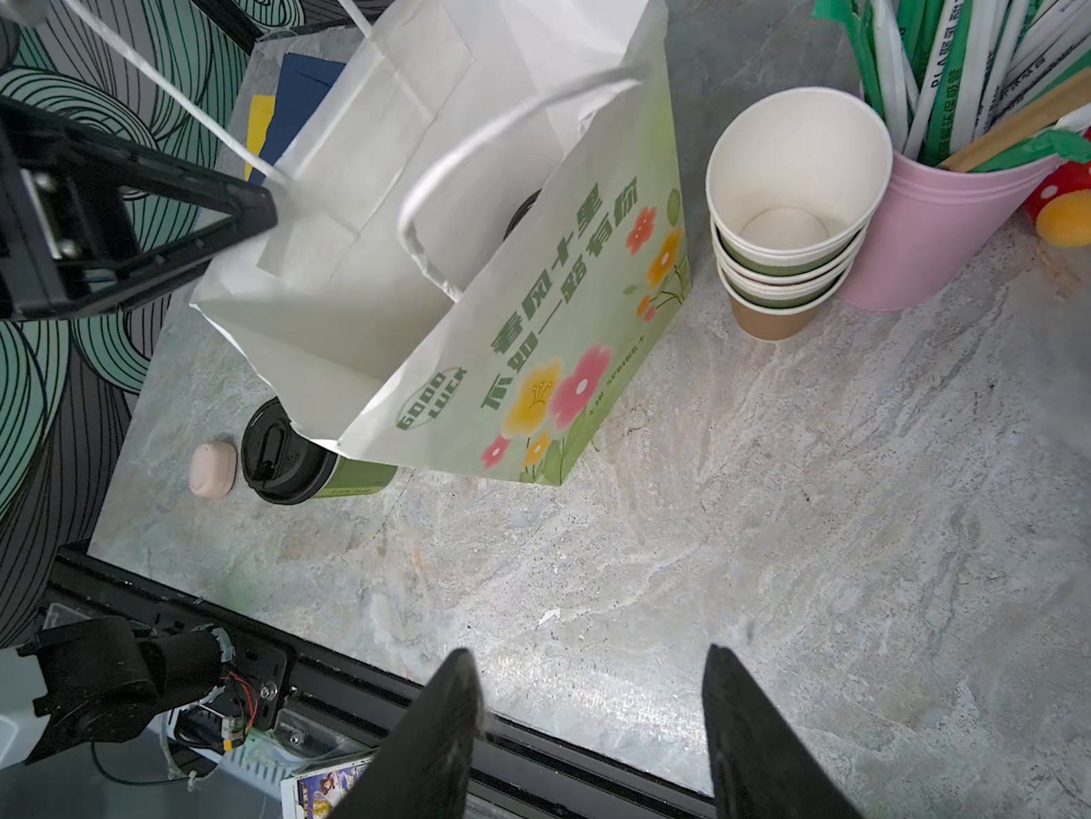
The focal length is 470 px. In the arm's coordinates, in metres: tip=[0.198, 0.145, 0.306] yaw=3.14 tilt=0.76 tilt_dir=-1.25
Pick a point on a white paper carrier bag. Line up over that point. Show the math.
White paper carrier bag: pixel (427, 392)
Spot straight below the gripper: (690, 568)
Error right in the image ≈ -0.078 m
Error up in the image ≈ 0.077 m
Image right, in the arm's axes = (cos(yaw), sin(yaw)) = (cos(3.14), sin(3.14)) = (-1.000, 0.002)
Image up, in the arm's axes = (-sin(yaw), cos(yaw)) = (-0.002, -1.000)
Move = error right * image right + error up * image up = -0.078 * (-1.000, 0.002) + 0.077 * (-0.002, -1.000) = (0.078, -0.077) m
New position = tip + move = (0.198, 0.145) + (0.078, -0.077) = (0.276, 0.068) m
Length of the move = sqrt(0.078^2 + (-0.077)^2) = 0.110 m
Lined up before moving (within 0.02 m)? 0.110 >= 0.02, so no
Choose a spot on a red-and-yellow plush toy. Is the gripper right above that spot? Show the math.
Red-and-yellow plush toy: pixel (1072, 202)
Spot straight below the gripper: (690, 568)
Error right in the image ≈ 0.262 m
Error up in the image ≈ 0.220 m
Image right, in the arm's axes = (cos(yaw), sin(yaw)) = (cos(3.14), sin(3.14)) = (-1.000, 0.002)
Image up, in the arm's axes = (-sin(yaw), cos(yaw)) = (-0.002, -1.000)
Move = error right * image right + error up * image up = 0.262 * (-1.000, 0.002) + 0.220 * (-0.002, -1.000) = (-0.262, -0.219) m
New position = tip + move = (0.198, 0.145) + (-0.262, -0.219) = (-0.064, -0.074) m
Length of the move = sqrt((-0.262)^2 + (-0.219)^2) = 0.341 m
Lined up (within 0.02 m)? 0.341 >= 0.02, so no
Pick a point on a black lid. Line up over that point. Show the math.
Black lid: pixel (285, 464)
Spot straight below the gripper: (690, 568)
Error right in the image ≈ -0.297 m
Error up in the image ≈ 0.077 m
Image right, in the arm's axes = (cos(yaw), sin(yaw)) = (cos(3.14), sin(3.14)) = (-1.000, 0.002)
Image up, in the arm's axes = (-sin(yaw), cos(yaw)) = (-0.002, -1.000)
Move = error right * image right + error up * image up = -0.297 * (-1.000, 0.002) + 0.077 * (-0.002, -1.000) = (0.297, -0.078) m
New position = tip + move = (0.198, 0.145) + (0.297, -0.078) = (0.495, 0.067) m
Length of the move = sqrt(0.297^2 + (-0.078)^2) = 0.307 m
Lined up before moving (within 0.02 m)? 0.307 >= 0.02, so no
